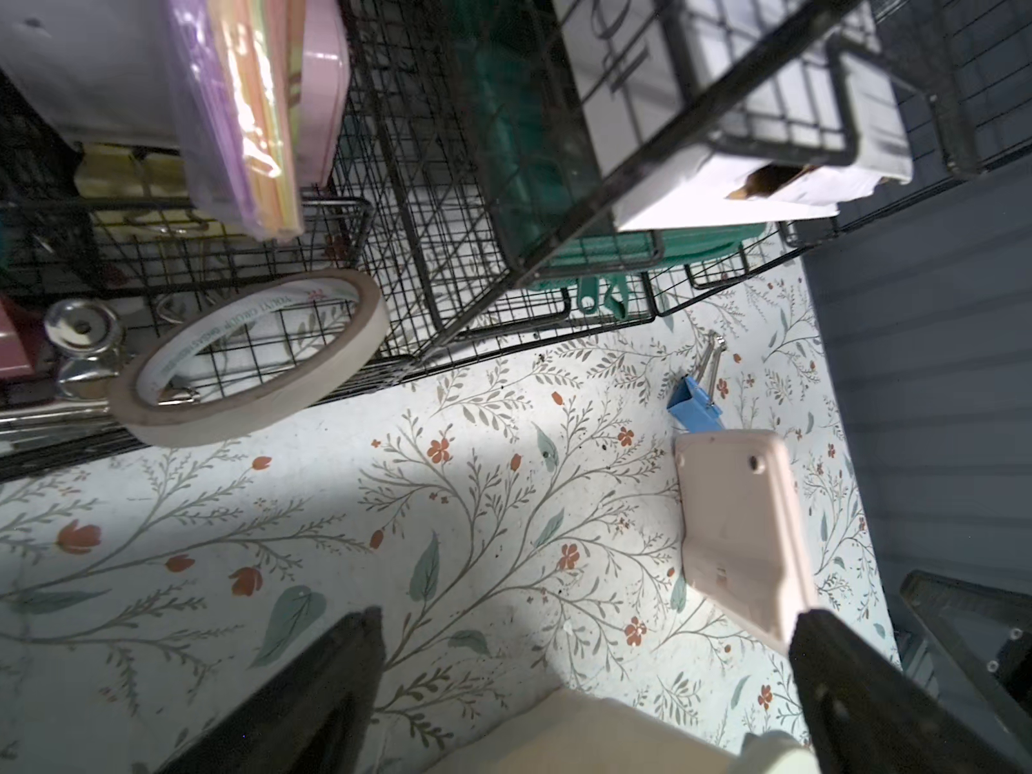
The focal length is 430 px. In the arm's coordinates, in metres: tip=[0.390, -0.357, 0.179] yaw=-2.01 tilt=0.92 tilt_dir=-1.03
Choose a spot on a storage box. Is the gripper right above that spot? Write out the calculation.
Storage box: at (627, 122)
Going straight down, the gripper lands at: (398, 562)
Error right in the picture: about 0.006 m
Error up in the picture: about 0.119 m
Picture right, in the arm's axes = (cos(yaw), sin(yaw)) = (cos(-2.01), sin(-2.01)) = (-0.425, -0.905)
Picture up, in the arm's axes = (-sin(yaw), cos(yaw)) = (0.905, -0.425)
Move = error right * picture right + error up * picture up = 0.006 * (-0.425, -0.905) + 0.119 * (0.905, -0.425) = (0.105, -0.056) m
Target = tip + move = (0.390, -0.357) + (0.105, -0.056) = (0.495, -0.413) m
Distance to move = sqrt(0.105^2 + (-0.056)^2) = 0.119 m
Lined up (within 0.02 m)? 0.119 >= 0.02, so no
